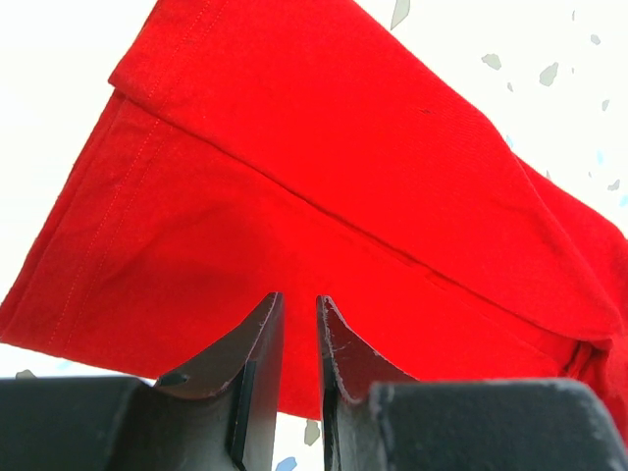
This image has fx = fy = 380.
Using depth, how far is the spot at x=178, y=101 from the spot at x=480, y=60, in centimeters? Estimated: 19.7 cm.
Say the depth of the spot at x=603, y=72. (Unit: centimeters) Maybe 30.6 cm.
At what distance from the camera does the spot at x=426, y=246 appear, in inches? Somewhere near 9.7 in.
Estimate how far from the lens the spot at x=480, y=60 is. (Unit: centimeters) The camera is 25.2 cm from the spot at x=480, y=60.
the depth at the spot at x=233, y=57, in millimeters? Its depth is about 181 mm.
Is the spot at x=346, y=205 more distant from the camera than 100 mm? Yes
